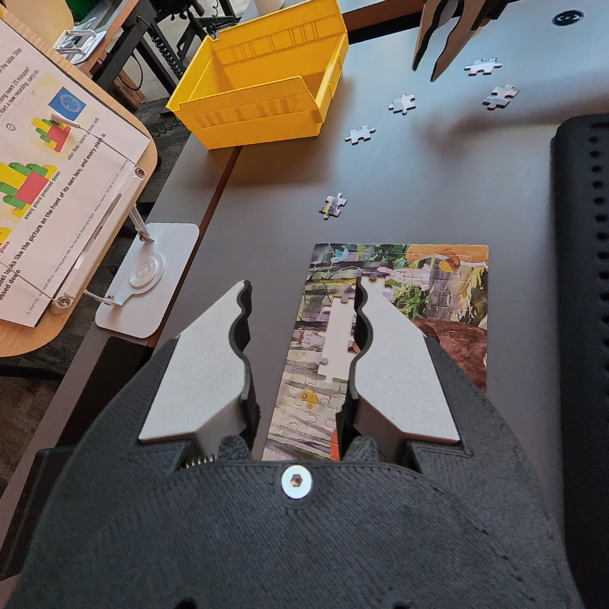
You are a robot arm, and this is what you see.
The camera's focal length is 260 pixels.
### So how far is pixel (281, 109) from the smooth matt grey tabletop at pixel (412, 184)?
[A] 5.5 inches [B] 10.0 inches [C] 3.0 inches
B

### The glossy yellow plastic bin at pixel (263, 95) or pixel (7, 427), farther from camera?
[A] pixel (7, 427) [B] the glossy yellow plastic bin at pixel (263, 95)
A

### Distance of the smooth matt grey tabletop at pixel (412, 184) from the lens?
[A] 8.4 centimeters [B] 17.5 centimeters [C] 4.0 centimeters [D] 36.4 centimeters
D

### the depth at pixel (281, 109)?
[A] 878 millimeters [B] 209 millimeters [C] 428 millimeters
C

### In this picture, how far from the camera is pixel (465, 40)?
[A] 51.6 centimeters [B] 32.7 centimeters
B

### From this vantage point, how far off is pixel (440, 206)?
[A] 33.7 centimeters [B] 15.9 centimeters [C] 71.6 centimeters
A

